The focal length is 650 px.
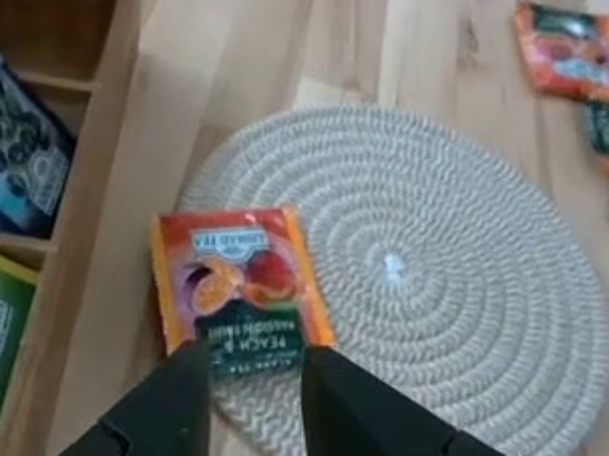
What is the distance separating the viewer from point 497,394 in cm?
27.2

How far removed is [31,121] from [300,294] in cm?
12.8

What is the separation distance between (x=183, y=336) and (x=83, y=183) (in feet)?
0.23

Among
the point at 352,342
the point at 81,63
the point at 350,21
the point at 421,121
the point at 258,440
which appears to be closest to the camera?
the point at 258,440

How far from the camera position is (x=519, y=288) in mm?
307

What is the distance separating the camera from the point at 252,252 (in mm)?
274

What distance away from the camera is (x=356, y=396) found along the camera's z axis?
86mm

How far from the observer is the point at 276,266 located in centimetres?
27.4

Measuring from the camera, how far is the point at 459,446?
0.07m

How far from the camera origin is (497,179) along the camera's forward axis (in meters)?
0.34

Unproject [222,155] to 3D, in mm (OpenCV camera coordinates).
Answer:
(-40, -34, 311)

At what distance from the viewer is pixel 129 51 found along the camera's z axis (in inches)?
12.13

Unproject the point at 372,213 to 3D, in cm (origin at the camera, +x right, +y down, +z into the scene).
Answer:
(3.0, -0.6, 31.2)

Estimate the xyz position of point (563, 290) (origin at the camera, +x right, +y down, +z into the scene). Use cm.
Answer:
(11.6, 2.9, 31.4)

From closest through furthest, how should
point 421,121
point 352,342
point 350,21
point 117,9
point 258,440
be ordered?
point 258,440 → point 352,342 → point 117,9 → point 421,121 → point 350,21

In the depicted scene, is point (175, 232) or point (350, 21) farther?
point (350, 21)

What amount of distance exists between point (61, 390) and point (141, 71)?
0.18m

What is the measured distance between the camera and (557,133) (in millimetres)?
383

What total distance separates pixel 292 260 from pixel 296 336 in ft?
0.12

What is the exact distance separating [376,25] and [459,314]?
0.637 ft

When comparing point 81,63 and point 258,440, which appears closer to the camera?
point 258,440

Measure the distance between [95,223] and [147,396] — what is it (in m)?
0.21

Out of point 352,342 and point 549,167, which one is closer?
point 352,342
